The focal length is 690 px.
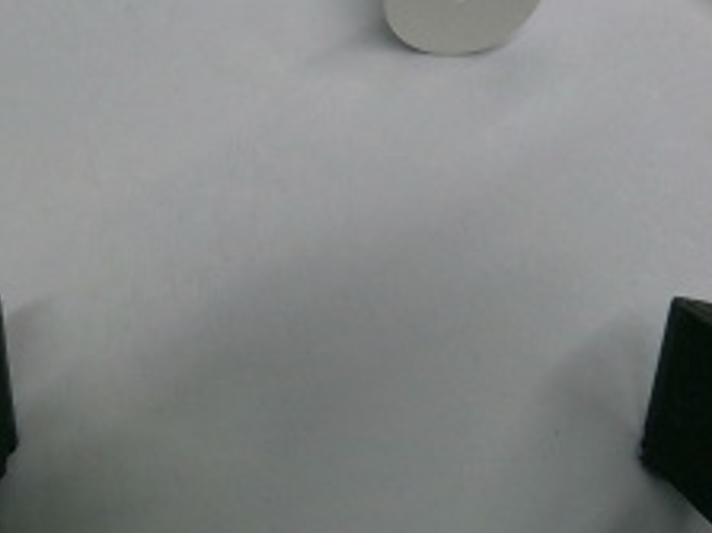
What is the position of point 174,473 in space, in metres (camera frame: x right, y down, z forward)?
(-0.025, 0.029, 0.092)

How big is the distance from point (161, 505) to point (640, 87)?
4.33 inches

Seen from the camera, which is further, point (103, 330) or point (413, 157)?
point (413, 157)

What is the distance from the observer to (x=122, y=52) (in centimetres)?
12.7

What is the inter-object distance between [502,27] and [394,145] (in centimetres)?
2.9

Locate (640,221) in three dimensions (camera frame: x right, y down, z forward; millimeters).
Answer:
(46, -7, 120)

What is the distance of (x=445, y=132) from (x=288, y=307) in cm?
4.4

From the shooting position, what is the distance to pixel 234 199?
0.11 meters

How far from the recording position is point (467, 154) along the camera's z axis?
12.3cm

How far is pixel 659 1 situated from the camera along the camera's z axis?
0.476 feet

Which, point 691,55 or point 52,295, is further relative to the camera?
point 691,55

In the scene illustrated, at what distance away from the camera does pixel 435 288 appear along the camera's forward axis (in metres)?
0.11

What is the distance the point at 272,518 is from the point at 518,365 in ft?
0.14

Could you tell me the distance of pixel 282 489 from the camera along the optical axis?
9.3 centimetres

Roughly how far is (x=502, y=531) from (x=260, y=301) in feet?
0.15

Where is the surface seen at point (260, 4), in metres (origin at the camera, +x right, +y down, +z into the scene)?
(-0.019, -0.052, 0.136)

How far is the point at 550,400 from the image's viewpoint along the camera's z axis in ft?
0.34

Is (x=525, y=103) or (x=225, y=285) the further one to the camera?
(x=525, y=103)

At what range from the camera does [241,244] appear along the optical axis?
11.0 cm

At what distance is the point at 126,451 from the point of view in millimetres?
93
